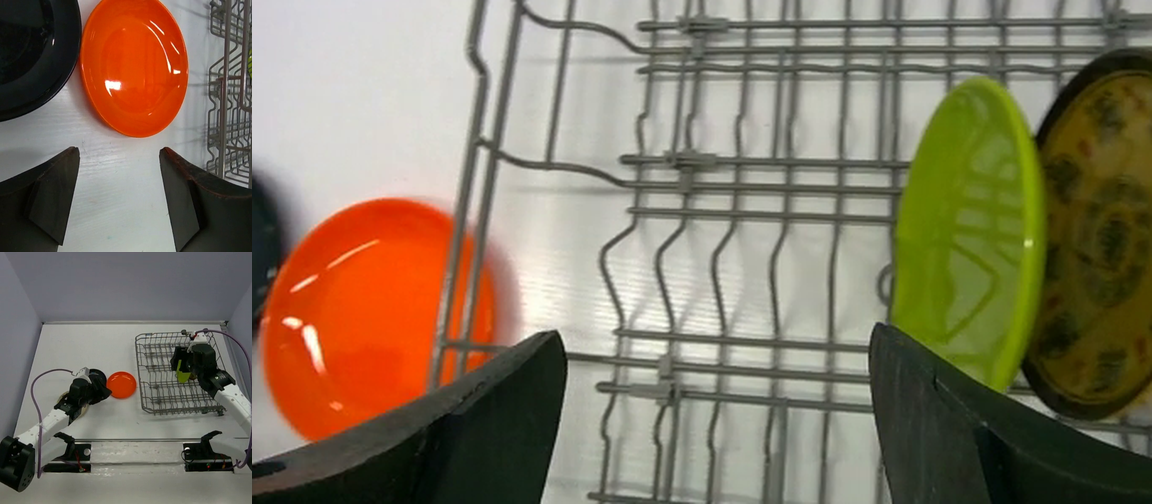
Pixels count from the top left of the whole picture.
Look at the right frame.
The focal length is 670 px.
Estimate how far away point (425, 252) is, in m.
0.40
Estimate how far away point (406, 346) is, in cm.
39.0
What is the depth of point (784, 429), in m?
0.34
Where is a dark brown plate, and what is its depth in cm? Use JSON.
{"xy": [1122, 234], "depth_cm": 26.5}
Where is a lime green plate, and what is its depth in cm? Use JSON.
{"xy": [970, 260], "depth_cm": 26.3}
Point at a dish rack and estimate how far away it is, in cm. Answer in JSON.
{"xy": [686, 160], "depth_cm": 37.7}
